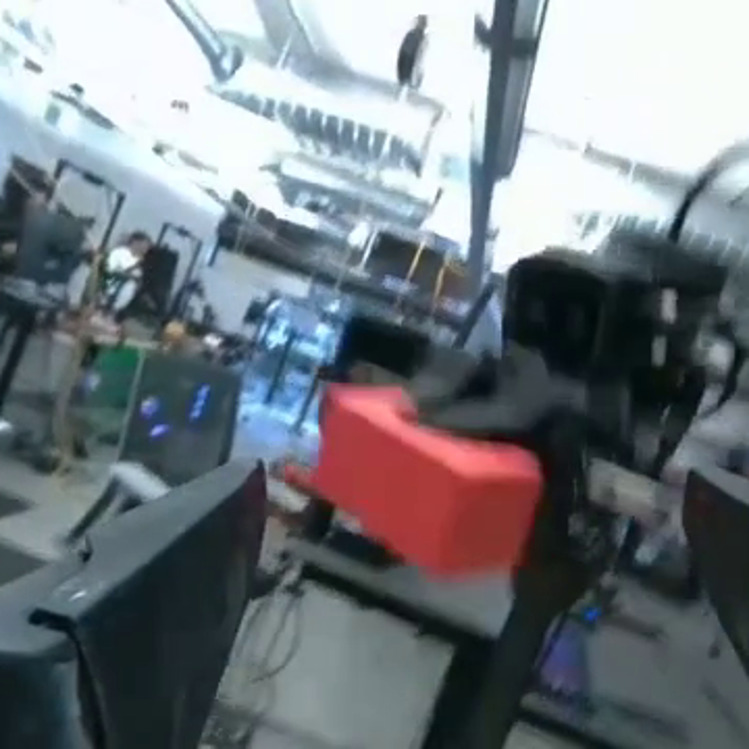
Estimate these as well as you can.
Moving forward 3 centimetres along where it's aimed, does the hand stay short of the block @ (427, 479)? -> Yes.
Work out how far left or right the block @ (427, 479) is from the claw. -> Best guess: 0.9 centimetres to the left.
